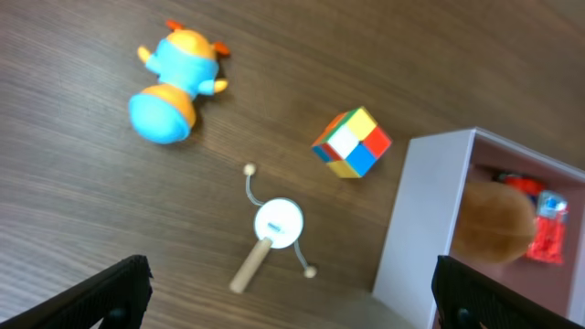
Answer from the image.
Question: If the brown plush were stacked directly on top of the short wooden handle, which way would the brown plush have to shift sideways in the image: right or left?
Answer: Left

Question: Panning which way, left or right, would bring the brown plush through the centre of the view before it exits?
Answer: Right

